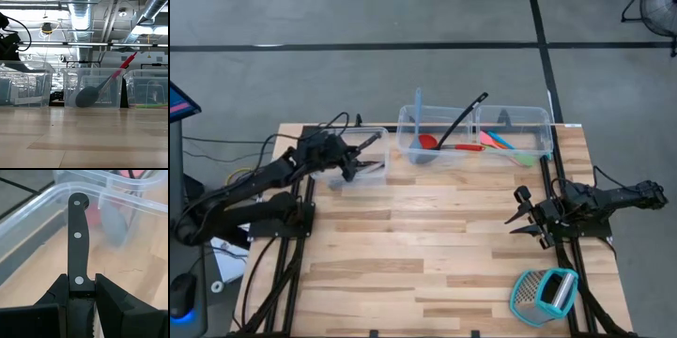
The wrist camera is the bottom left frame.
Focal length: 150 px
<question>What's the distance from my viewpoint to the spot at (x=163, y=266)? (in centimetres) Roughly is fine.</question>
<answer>27 centimetres or so.</answer>
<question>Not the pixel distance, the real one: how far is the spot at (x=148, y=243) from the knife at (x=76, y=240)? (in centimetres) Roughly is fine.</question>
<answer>Roughly 23 centimetres.</answer>
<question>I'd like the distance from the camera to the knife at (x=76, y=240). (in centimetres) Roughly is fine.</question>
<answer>Maybe 11 centimetres.</answer>
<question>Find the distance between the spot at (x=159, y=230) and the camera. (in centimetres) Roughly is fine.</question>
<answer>I'd estimate 32 centimetres.</answer>
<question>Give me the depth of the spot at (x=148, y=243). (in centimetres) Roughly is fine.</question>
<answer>Looks like 30 centimetres.</answer>
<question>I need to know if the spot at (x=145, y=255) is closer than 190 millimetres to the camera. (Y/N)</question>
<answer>N</answer>
